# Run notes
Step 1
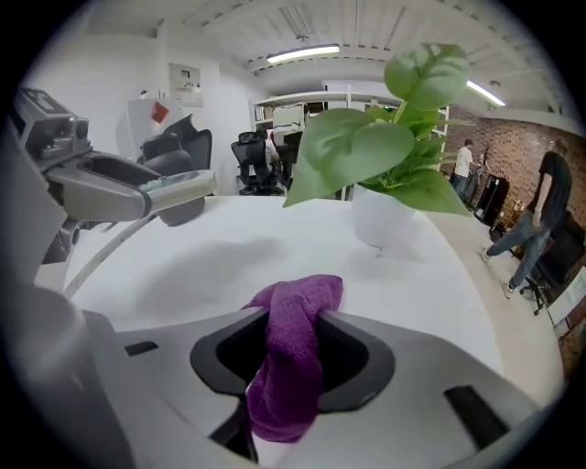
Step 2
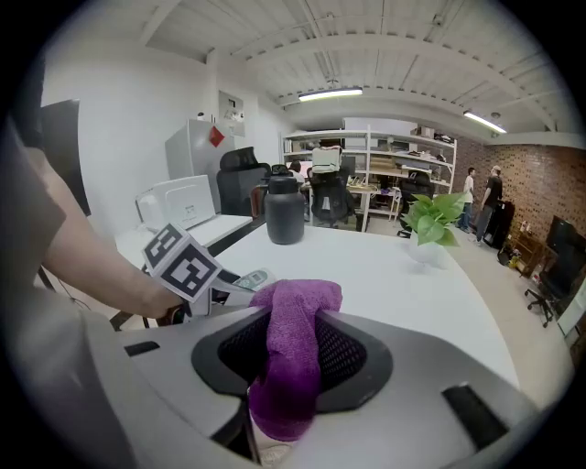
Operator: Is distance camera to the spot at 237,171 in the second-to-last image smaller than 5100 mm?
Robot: Yes.
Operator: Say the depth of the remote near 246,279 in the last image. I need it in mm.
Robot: 288
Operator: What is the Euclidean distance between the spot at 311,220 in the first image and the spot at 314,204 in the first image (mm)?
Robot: 70
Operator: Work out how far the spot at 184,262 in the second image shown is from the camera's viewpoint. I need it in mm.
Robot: 134
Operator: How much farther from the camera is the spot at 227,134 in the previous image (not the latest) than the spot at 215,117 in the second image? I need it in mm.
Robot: 639
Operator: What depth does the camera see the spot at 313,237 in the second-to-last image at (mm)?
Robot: 218
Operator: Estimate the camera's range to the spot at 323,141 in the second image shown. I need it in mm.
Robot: 3687
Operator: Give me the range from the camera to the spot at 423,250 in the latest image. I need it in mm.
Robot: 304
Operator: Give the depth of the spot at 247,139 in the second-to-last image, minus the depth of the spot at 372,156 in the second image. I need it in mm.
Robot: -764
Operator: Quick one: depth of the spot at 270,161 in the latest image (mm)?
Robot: 2648
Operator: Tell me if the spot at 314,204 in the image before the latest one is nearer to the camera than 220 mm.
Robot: No.
